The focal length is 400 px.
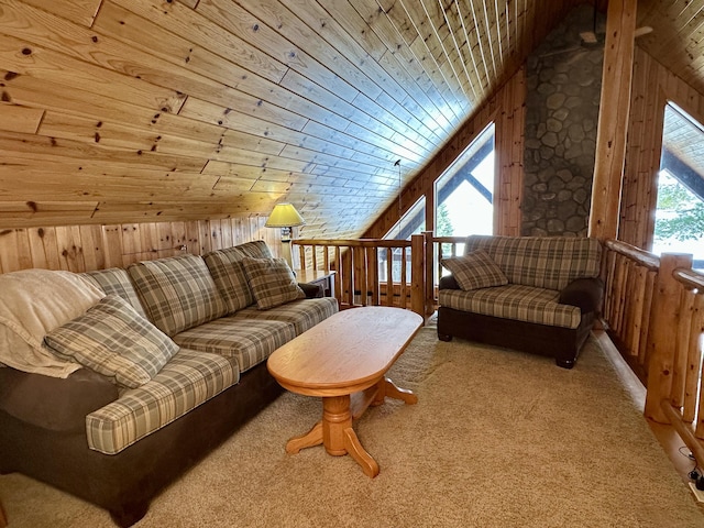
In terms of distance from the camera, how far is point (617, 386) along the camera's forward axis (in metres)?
2.50

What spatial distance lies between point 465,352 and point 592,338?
1.15m

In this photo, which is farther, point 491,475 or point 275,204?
point 275,204

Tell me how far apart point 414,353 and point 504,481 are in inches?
57.4

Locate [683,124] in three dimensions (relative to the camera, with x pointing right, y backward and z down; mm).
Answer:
(3952, -4781, -1658)

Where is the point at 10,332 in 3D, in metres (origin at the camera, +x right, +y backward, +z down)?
(-1.37, -1.61, 0.28)

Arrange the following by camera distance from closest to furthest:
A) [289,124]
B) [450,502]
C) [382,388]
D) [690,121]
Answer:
[450,502] < [382,388] < [289,124] < [690,121]

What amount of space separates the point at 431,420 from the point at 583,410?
33.8 inches

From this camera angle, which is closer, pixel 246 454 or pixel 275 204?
pixel 246 454

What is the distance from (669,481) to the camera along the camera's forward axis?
5.47ft

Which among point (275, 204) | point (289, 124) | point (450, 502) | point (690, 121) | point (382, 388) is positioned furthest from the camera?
point (690, 121)

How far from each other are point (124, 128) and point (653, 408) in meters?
3.07

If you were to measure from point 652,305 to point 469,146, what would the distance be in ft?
12.1

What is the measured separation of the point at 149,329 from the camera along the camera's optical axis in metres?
1.98

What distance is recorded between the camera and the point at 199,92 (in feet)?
6.85

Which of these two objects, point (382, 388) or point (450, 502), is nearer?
point (450, 502)

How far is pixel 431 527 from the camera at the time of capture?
1.47 meters

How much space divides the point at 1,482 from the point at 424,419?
2.01 metres

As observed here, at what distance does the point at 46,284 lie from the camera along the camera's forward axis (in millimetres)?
1880

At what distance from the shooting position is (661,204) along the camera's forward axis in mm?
4898

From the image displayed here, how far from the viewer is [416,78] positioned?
3324 mm

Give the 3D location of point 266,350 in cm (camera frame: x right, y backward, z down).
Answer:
(-49, -232, 50)

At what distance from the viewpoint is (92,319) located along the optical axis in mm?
1796
